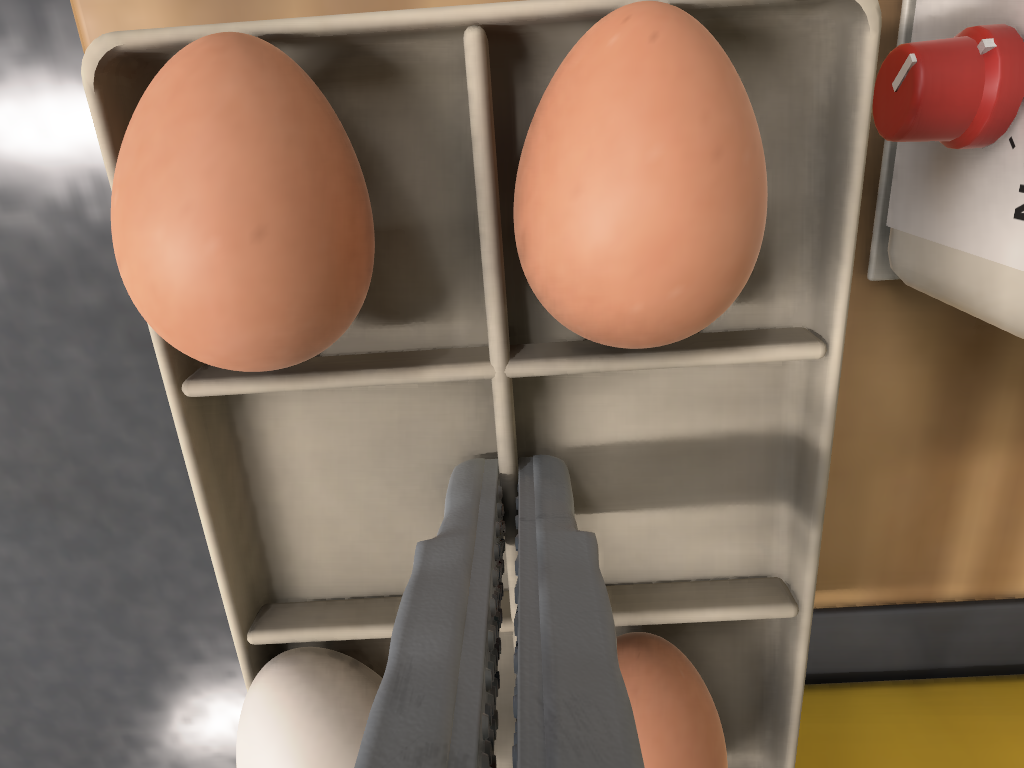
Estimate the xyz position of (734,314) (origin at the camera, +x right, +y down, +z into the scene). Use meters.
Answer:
(0.048, -0.015, 0.152)

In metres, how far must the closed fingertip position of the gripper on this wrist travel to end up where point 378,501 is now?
0.033

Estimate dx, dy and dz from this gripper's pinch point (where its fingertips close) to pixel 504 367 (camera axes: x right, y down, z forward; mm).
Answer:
(-1, -28, -23)

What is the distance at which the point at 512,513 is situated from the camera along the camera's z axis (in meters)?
0.156

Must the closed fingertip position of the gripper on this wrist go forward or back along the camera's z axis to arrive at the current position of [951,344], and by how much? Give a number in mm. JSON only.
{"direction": "forward", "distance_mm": 85}

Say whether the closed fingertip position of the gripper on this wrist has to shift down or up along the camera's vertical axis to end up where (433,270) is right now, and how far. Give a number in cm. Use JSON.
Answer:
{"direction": "up", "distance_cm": 4.9}

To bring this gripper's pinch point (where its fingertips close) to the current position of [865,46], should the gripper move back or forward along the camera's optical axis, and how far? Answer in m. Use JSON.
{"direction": "back", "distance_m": 0.045}

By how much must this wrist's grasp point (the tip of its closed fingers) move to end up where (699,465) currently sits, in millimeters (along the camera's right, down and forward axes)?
(45, -6, 0)

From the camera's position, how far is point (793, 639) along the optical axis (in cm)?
17.3

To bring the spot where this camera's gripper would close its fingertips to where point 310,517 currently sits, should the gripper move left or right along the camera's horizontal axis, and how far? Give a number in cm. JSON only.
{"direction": "left", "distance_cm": 4.9}

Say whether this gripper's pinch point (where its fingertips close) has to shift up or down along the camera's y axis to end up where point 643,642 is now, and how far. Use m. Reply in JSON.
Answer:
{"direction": "down", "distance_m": 0.035}

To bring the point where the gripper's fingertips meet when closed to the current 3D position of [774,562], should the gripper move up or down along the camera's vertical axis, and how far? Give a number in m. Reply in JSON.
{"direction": "down", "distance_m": 0.020}

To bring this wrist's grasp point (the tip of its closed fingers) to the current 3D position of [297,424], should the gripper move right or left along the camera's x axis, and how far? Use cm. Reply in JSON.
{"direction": "left", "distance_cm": 5.0}

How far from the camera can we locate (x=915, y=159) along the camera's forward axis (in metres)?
0.205

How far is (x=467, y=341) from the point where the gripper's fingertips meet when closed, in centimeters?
3.8

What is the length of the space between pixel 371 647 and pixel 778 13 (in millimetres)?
173

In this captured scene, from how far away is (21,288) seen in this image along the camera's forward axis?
3.749 ft

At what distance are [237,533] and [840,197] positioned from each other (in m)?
0.152

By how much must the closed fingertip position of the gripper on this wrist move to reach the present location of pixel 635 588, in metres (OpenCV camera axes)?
(0.031, 0.026, 0.010)

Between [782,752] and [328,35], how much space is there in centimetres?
20.0
